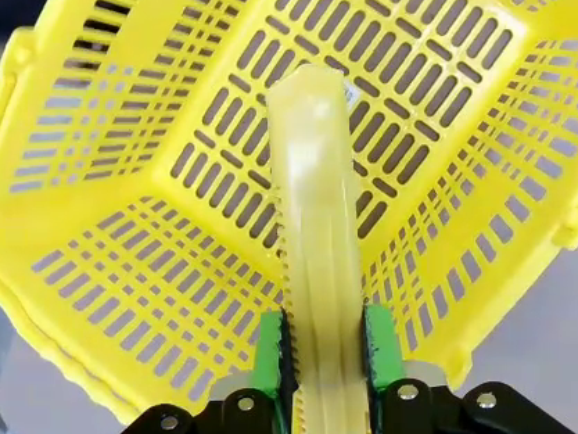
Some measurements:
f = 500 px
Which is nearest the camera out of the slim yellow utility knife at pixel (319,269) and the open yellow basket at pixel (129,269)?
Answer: The slim yellow utility knife sits closer.
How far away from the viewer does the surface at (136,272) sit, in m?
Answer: It's 0.327 m away.
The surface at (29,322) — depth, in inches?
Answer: Its depth is about 10.0 in.
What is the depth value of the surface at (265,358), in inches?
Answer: Somewhere near 4.9 in.
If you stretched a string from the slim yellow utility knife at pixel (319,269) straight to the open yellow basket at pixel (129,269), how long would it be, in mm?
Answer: Close to 222 mm.
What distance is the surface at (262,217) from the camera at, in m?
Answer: Around 0.403 m.
